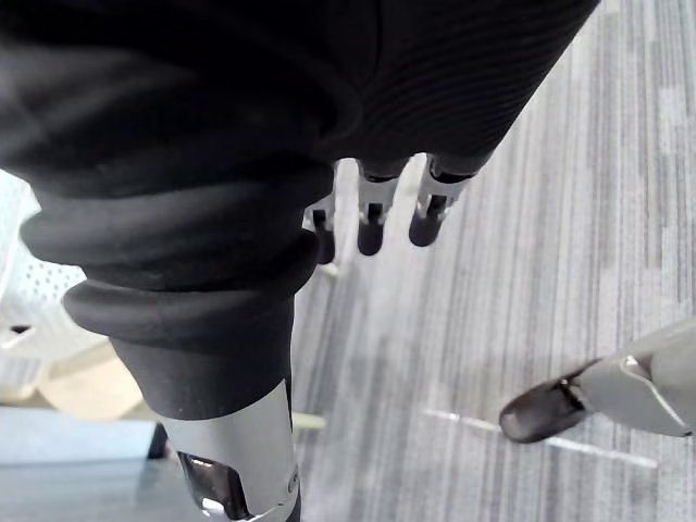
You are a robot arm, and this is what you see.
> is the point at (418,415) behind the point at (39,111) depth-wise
Yep.
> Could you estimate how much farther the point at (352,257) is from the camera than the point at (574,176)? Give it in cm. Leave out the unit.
16.4
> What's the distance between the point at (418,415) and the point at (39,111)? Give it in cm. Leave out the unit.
66.6
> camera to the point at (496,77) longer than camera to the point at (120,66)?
Yep.
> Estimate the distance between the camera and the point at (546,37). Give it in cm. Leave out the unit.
6.3
